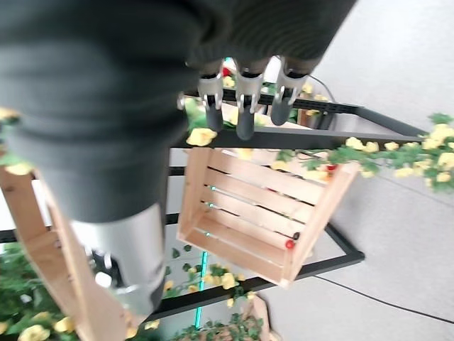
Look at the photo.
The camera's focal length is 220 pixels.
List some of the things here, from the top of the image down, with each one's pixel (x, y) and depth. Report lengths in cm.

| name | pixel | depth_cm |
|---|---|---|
| yellow flower garland | [198, 136] | 32.2 |
| black metal rack | [277, 138] | 39.7 |
| green leafy plant | [432, 158] | 53.3 |
| wooden crate | [264, 221] | 76.2 |
| small red ball | [289, 244] | 74.9 |

